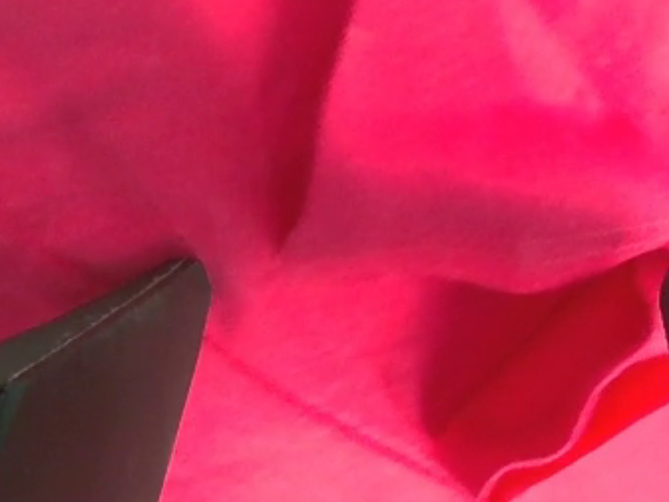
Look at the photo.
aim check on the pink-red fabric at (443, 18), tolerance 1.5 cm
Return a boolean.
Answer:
False
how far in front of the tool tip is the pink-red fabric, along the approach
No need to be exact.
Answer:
Approx. 4 cm
